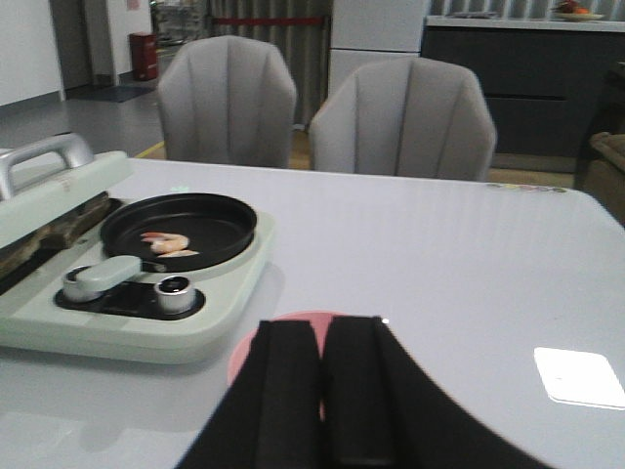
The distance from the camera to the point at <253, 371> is 91 mm.
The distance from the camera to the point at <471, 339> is 479 mm.
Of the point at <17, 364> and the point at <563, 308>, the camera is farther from the point at <563, 308>.
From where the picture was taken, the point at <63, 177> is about 480 mm away.
